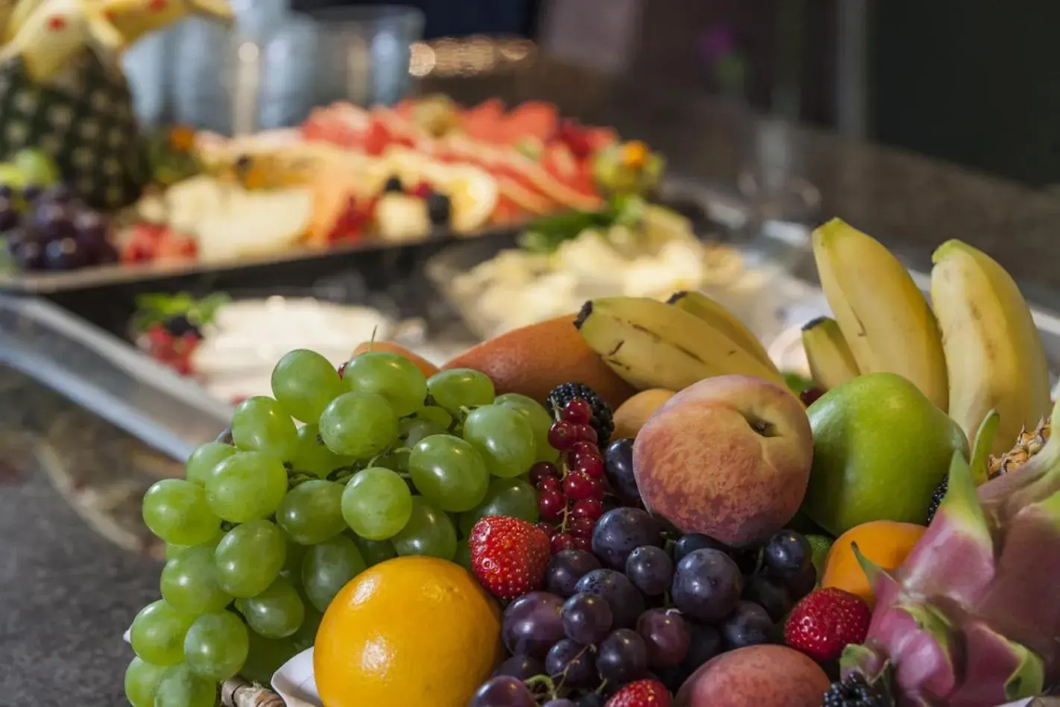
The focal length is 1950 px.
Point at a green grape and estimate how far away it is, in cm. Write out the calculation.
Pixel: (246, 487)
Opposite edges: (207, 501), (286, 470)
Apparent size = √((286 - 207)² + (501 - 470)²) = 85 px
Actual size ≈ 3.4 cm
Distance = focal length × actual size / apparent size = 1950 × 3.4 / 85 = 78.0 cm
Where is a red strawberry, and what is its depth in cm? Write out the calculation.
Pixel: (508, 555)
Opposite edges: (479, 520), (535, 588)
Apparent size = √((535 - 479)² + (588 - 520)²) = 88 px
Actual size ≈ 3.4 cm
Distance = focal length × actual size / apparent size = 1950 × 3.4 / 88 = 75.3 cm
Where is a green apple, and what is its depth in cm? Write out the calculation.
Pixel: (876, 454)
Opposite edges: (819, 523), (923, 394)
Apparent size = √((923 - 819)² + (523 - 394)²) = 166 px
Actual size ≈ 6.7 cm
Distance = focal length × actual size / apparent size = 1950 × 6.7 / 166 = 78.7 cm
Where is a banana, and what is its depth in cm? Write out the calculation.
Pixel: (662, 344)
Opposite edges: (577, 320), (783, 379)
Apparent size = √((783 - 577)² + (379 - 320)²) = 214 px
Actual size ≈ 9.8 cm
Distance = focal length × actual size / apparent size = 1950 × 9.8 / 214 = 89.3 cm
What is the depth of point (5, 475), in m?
1.185
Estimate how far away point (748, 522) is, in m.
0.747
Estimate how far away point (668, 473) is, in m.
0.754
